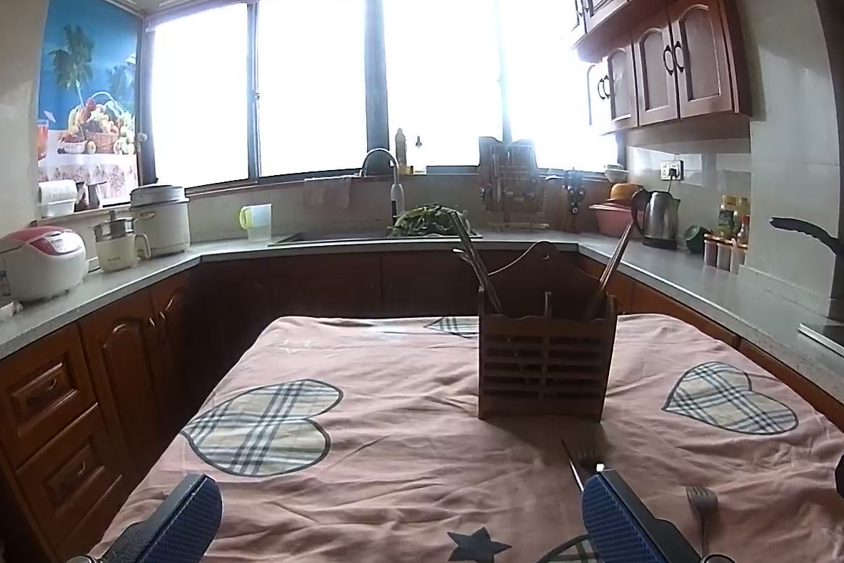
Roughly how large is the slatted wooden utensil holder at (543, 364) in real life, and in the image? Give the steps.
True span ~ 18.8 cm
Edge pixels: (546, 414), (549, 244)
Span in pixels = sqrt((549 - 546)**2 + (414 - 244)**2) = 170 px
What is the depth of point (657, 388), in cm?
50.9
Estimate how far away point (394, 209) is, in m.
1.877
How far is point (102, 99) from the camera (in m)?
1.604
